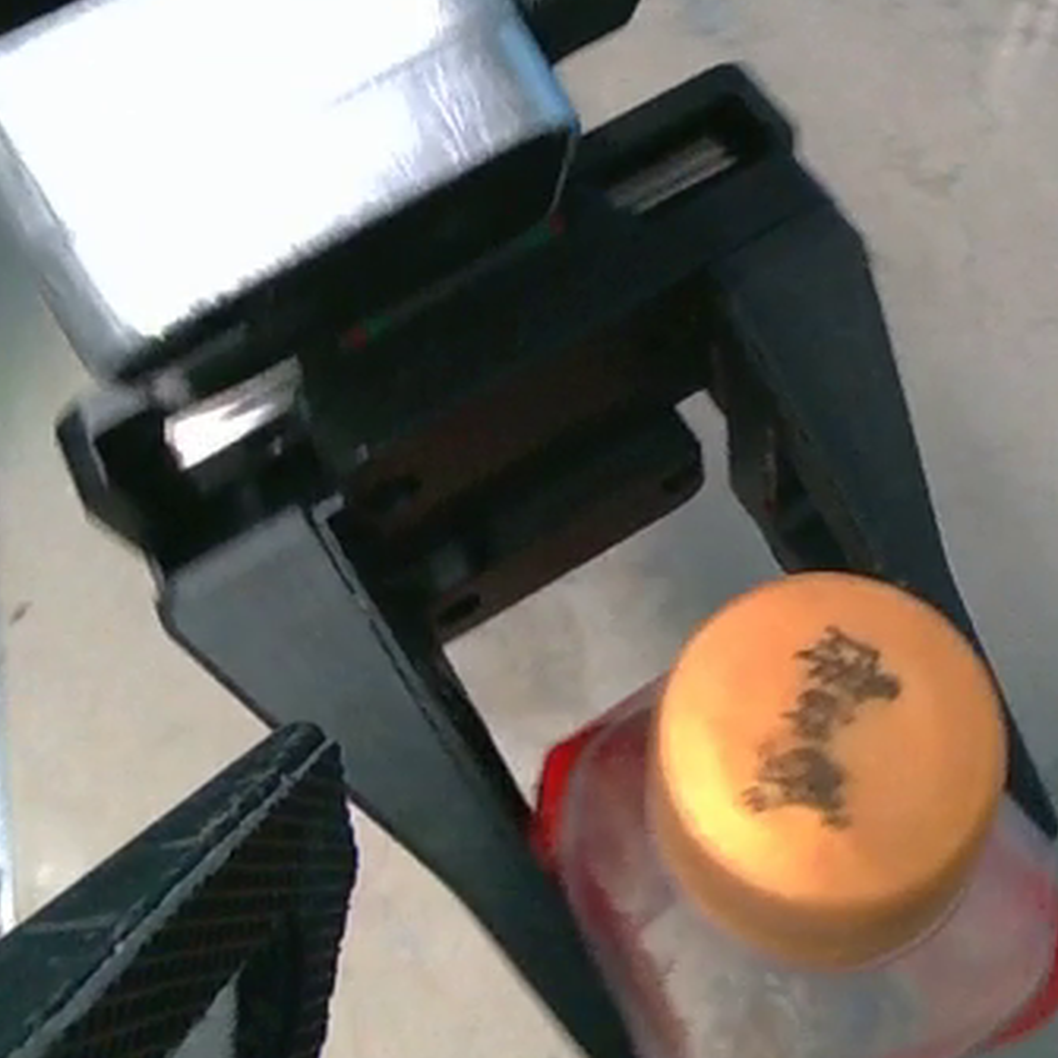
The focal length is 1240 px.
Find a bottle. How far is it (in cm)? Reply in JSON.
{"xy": [816, 901], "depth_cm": 9.9}
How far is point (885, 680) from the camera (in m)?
0.11
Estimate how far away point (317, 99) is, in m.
0.09
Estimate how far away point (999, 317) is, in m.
0.56
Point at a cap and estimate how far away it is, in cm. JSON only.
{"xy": [832, 715], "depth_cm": 10.4}
